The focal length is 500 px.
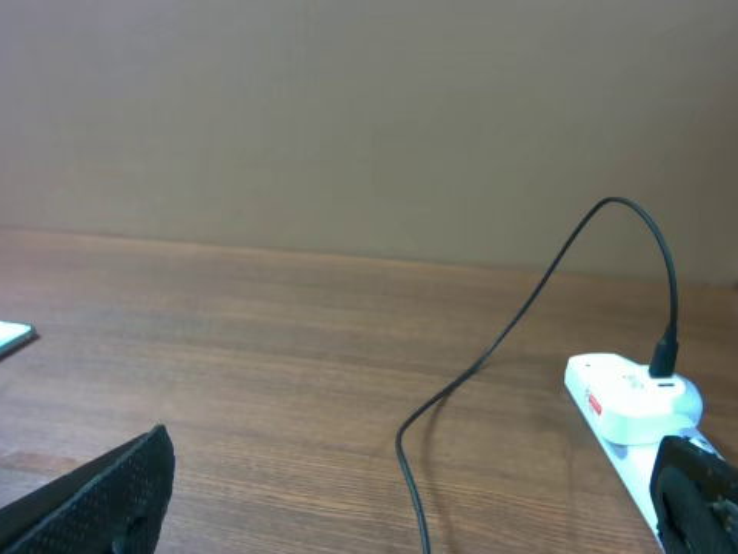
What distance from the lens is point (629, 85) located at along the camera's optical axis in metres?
0.502

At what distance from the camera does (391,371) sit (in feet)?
1.402

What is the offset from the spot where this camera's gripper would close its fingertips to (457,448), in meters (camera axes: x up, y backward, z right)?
(-0.085, -0.250, 0.054)

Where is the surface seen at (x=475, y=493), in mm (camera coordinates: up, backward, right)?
(-136, -309, 68)

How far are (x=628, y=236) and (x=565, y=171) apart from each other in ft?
0.367

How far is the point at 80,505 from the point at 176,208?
0.670 metres

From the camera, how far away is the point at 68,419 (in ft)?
1.266

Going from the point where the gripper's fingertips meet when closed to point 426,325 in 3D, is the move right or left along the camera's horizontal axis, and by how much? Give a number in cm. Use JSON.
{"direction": "right", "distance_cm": 5.0}

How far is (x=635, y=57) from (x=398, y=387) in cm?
41.3

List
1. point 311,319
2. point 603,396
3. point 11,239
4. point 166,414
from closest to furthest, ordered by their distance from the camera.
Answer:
point 603,396, point 166,414, point 311,319, point 11,239

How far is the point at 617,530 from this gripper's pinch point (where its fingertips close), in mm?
258

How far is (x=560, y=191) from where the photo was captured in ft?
1.855

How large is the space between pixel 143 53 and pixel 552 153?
494 mm

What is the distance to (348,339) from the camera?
1.559ft

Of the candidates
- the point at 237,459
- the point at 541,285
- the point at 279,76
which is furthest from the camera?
the point at 279,76

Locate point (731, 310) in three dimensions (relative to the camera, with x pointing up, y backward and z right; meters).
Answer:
(-0.036, -0.504, 0.392)

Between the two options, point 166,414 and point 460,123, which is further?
point 460,123

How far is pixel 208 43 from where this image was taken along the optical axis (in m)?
0.588

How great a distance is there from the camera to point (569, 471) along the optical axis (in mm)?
320

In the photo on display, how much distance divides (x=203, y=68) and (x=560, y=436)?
1.808 ft

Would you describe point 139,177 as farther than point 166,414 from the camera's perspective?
Yes

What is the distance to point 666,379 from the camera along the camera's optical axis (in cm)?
30.9

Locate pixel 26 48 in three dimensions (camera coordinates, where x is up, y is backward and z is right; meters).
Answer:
(0.279, -0.643, -0.416)

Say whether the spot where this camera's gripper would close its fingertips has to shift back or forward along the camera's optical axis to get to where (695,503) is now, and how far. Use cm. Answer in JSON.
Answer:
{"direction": "back", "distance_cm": 1.8}

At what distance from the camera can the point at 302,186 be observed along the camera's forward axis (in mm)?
638

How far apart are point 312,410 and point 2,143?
62.3 centimetres

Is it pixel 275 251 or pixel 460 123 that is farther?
pixel 275 251
